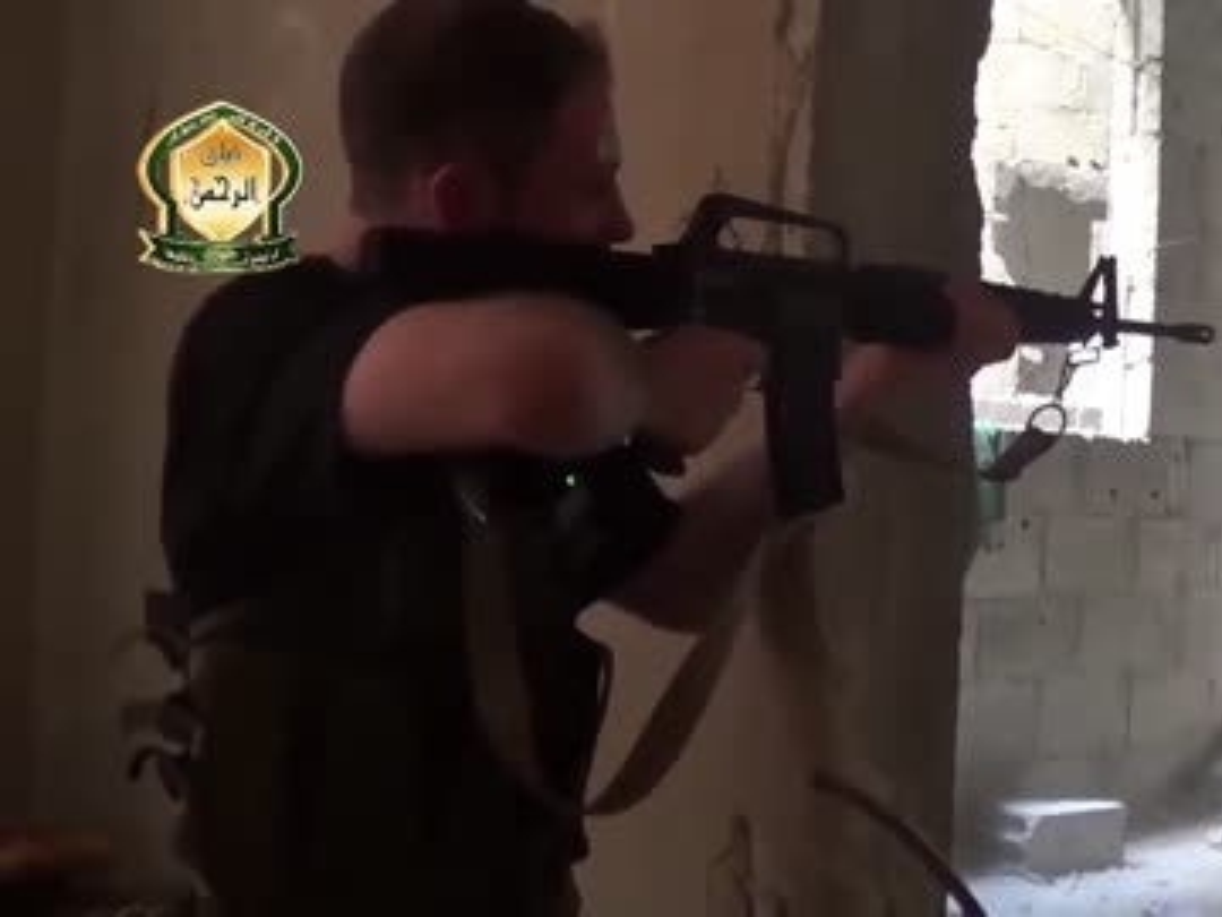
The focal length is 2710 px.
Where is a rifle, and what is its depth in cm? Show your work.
Location: (765, 317)
Edge pixels: (364, 256), (1213, 337)
Size in the image = √((1213 − 364)² + (337 − 256)²) = 853 px
Actual size ≈ 98.0 cm
Depth = focal length × actual size / size in the image = 2710 × 98.0 / 853 = 311.3 cm
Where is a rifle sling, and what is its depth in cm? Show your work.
Location: (517, 701)
Edge pixels: (466, 602), (677, 759)
Size in the image = √((677 − 466)² + (759 − 602)²) = 263 px
Actual size ≈ 28.2 cm
Depth = focal length × actual size / size in the image = 2710 × 28.2 / 263 = 290.6 cm
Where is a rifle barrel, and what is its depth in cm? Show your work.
Location: (1081, 320)
Edge pixels: (986, 286), (1213, 337)
Size in the image = √((1213 − 986)² + (337 − 286)²) = 233 px
Actual size ≈ 29.7 cm
Depth = focal length × actual size / size in the image = 2710 × 29.7 / 233 = 345.4 cm
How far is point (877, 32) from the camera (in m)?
3.637
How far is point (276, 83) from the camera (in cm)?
496.7
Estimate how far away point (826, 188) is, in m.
3.560
